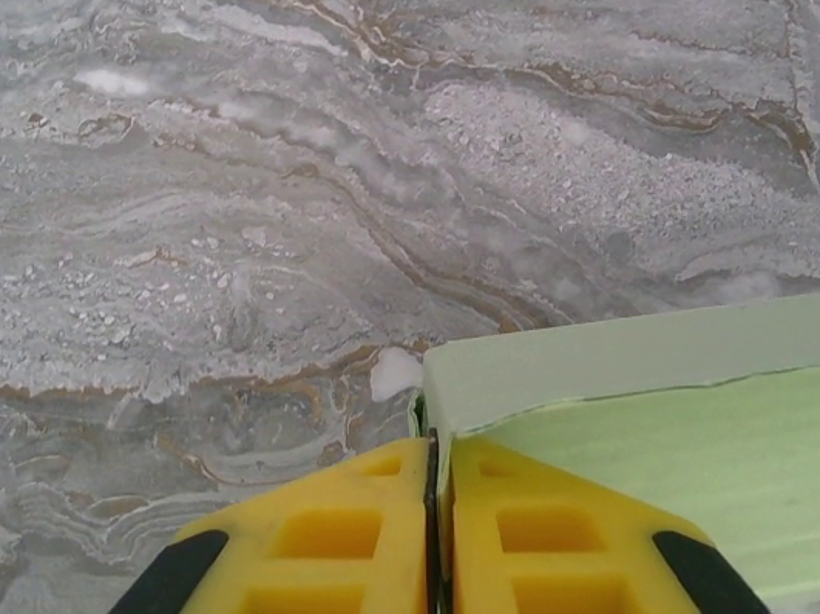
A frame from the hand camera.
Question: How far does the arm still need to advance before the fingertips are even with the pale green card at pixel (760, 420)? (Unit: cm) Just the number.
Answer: 0.5

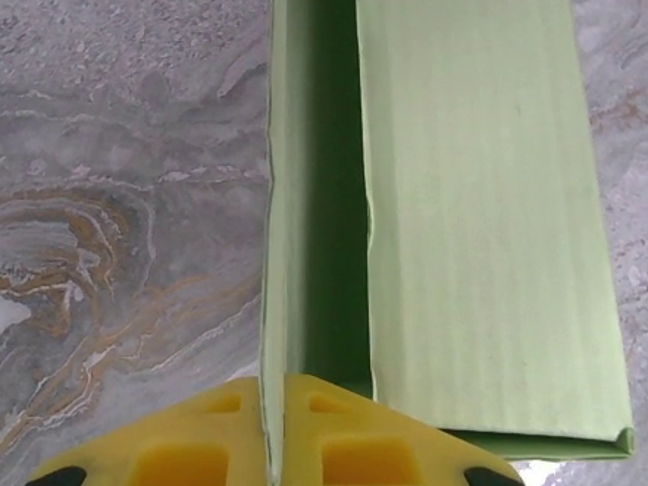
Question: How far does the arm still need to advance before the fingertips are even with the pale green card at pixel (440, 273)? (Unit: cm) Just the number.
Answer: 0.9

